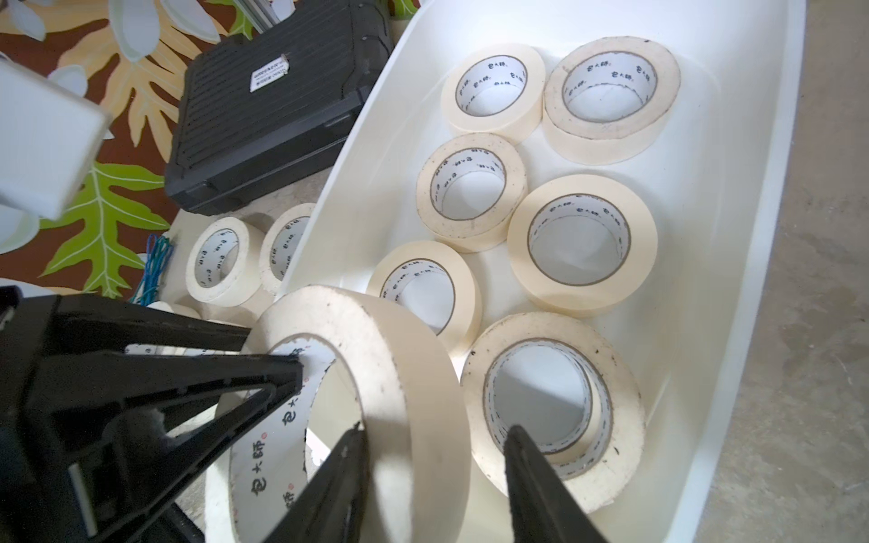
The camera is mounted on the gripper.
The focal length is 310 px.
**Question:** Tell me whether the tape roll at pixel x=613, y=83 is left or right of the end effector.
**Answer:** Right.

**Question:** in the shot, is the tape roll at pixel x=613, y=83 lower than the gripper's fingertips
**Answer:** No.

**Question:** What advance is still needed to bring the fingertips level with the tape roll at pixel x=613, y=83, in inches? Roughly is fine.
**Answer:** 13 inches.

